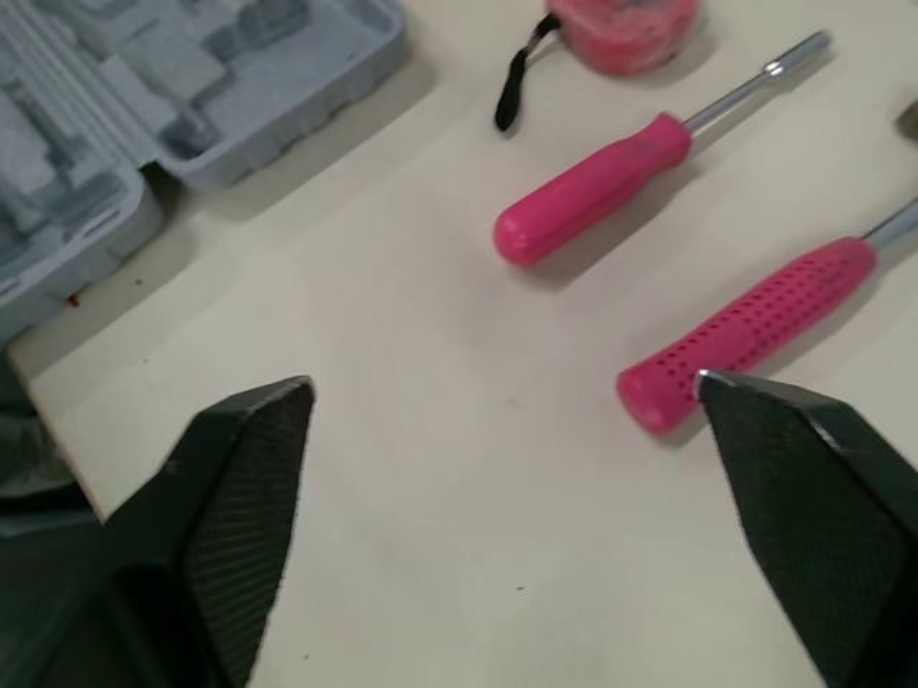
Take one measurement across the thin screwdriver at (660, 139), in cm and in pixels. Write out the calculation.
Real size ≈ 1.8 cm
Endpoints: (651, 125), (678, 164)
Size in pixels = √((678 − 651)² + (164 − 125)²) = 47 px
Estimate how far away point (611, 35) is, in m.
0.23
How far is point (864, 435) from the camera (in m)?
0.07
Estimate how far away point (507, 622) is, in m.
0.16
